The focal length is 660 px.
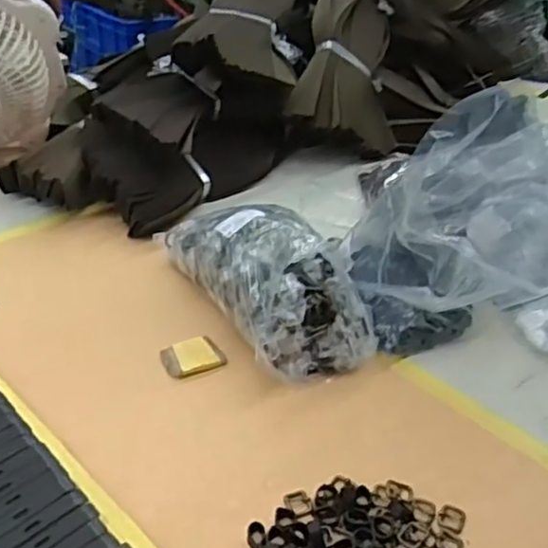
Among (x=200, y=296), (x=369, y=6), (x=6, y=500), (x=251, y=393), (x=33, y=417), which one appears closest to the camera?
(x=6, y=500)

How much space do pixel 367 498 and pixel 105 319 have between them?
1.137 feet

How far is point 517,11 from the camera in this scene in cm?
154.2

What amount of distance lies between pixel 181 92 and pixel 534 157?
51.5 centimetres

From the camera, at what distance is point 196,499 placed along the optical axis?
52.4 centimetres

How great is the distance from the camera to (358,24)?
3.788ft

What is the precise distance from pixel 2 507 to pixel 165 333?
24.6 cm

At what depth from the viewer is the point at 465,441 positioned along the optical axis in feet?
1.95

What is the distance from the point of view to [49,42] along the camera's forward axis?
96.2 cm

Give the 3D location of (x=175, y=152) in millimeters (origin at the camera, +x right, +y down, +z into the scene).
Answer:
(-132, -163, 888)

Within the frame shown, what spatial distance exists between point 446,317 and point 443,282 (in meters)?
0.12

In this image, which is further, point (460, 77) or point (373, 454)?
point (460, 77)

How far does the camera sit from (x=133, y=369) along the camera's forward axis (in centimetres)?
64.3

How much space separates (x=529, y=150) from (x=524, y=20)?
92.5 cm

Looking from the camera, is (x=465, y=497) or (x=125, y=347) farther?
(x=125, y=347)

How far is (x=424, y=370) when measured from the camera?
678mm

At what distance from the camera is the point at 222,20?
105.7 centimetres

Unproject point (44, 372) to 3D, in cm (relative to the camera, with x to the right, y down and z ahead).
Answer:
(-22.0, 9.4, 63.1)

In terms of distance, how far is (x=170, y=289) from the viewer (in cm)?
75.5

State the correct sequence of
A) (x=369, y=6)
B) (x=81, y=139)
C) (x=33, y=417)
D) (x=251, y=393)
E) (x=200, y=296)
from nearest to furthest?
(x=33, y=417) < (x=251, y=393) < (x=200, y=296) < (x=81, y=139) < (x=369, y=6)

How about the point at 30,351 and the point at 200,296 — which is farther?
the point at 200,296

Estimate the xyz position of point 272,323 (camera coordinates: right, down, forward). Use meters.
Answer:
(-0.001, 0.047, 0.626)

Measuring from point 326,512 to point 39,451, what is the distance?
9.44 inches
